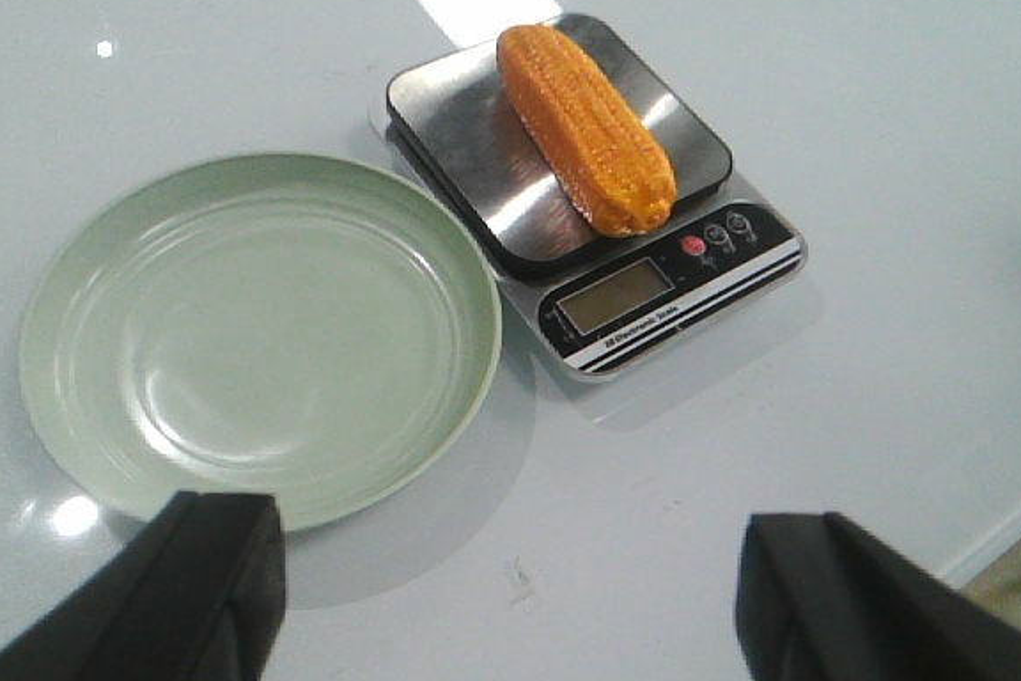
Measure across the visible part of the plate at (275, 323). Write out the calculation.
Real size ≈ 19.7 cm
Opposite edges: (23, 324), (497, 353)
Size in the image = √((497 - 23)² + (353 - 324)²) = 475 px
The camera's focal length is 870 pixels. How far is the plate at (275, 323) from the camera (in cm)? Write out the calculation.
Depth = focal length · real size / size in the image = 870 · 19.7 / 475 = 36.1 cm
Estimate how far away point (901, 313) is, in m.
0.446
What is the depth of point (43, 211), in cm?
43.0
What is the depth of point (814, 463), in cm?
39.3
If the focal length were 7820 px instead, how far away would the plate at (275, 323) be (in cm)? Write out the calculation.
Depth = focal length · real size / size in the image = 7820 · 19.7 / 475 = 324.3 cm
